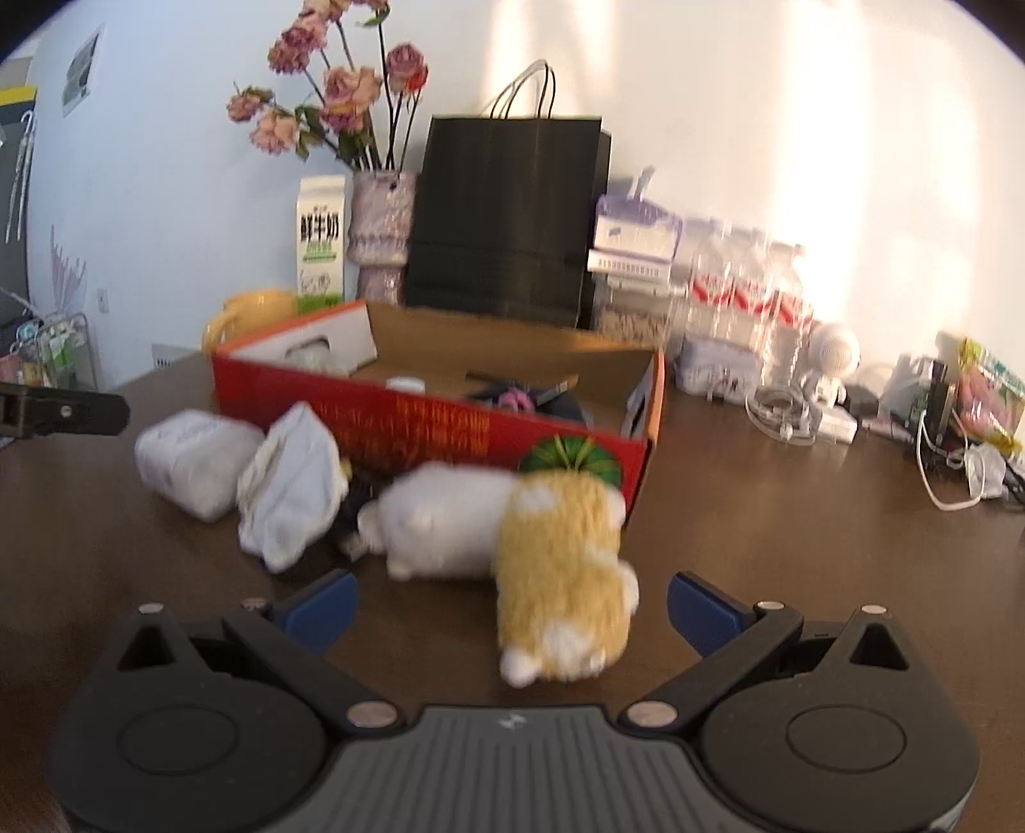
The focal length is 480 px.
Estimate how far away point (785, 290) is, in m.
0.555
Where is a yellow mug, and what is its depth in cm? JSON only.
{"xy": [247, 313], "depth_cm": 45.7}
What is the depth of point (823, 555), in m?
0.287
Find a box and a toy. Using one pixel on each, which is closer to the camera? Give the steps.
Box: pixel (385, 429), depth ≈ 28.7 cm
Toy: pixel (567, 594), depth ≈ 17.4 cm
Depths: 17.4 < 28.7
Answer: toy
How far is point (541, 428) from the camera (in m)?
0.255
